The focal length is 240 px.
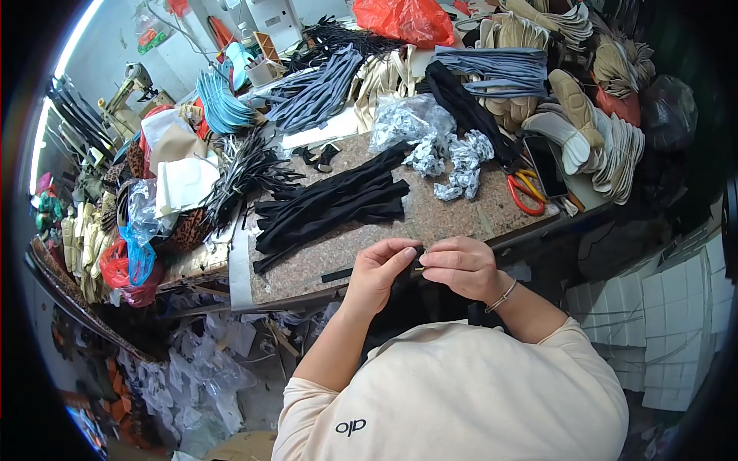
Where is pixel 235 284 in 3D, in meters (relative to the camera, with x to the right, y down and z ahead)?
(-0.331, 0.139, 0.458)

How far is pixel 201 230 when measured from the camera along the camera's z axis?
498 millimetres

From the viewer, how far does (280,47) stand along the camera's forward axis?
68.1 centimetres

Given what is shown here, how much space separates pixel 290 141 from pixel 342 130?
5.92 inches

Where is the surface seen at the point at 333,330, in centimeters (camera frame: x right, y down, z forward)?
(-6.2, 14.1, 29.1)

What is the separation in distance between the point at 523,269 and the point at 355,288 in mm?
1045

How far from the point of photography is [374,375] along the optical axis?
9.04 inches

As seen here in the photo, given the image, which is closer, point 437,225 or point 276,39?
point 437,225

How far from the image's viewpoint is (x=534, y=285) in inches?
39.99

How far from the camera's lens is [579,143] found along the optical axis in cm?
36.9

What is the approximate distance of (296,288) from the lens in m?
0.43

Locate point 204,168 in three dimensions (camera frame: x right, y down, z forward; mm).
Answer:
(-515, -166, 539)

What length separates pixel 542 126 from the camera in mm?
402

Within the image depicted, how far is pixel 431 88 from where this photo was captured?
1.616 ft

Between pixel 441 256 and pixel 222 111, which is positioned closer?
pixel 441 256

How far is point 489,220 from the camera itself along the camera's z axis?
1.410 ft

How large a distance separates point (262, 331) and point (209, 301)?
0.39 m

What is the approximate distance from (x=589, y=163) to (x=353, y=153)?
1.906 ft

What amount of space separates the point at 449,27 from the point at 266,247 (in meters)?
0.75

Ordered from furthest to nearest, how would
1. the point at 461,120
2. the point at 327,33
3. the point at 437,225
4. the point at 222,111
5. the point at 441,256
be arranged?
the point at 327,33
the point at 222,111
the point at 461,120
the point at 437,225
the point at 441,256

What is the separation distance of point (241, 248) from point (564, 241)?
138.5 centimetres

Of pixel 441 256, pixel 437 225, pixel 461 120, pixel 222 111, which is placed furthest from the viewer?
pixel 222 111
